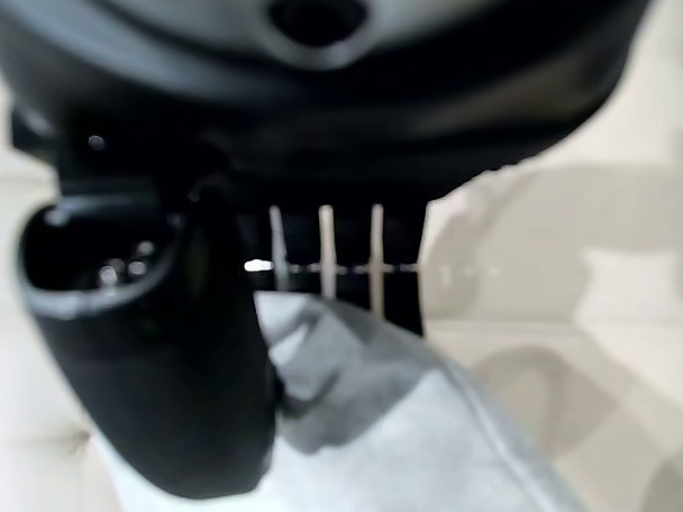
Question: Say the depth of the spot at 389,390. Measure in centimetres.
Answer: 10.9 cm.

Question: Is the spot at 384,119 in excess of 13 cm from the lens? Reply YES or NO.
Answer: NO.

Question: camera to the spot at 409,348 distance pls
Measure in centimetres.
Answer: 11.1 cm.

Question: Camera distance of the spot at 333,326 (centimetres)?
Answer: 11.5 cm.

